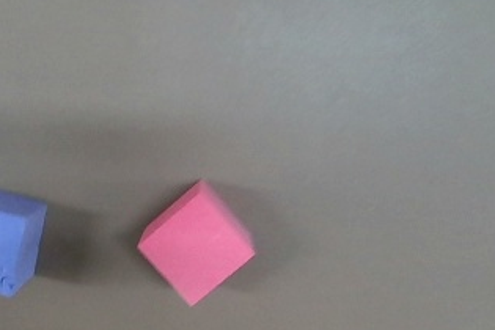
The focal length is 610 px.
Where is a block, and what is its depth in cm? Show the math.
Pixel: (195, 244)
Edge pixels: (161, 274), (231, 213)
Span in the image = sqrt((231 - 161)^2 + (274 - 213)^2) = 93 px
Real span ≈ 6.6 cm
Depth = focal length * real span / span in the image = 610 * 6.6 / 93 = 43.3 cm
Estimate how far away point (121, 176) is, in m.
0.48
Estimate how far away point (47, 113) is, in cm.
46.9
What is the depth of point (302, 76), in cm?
45.7
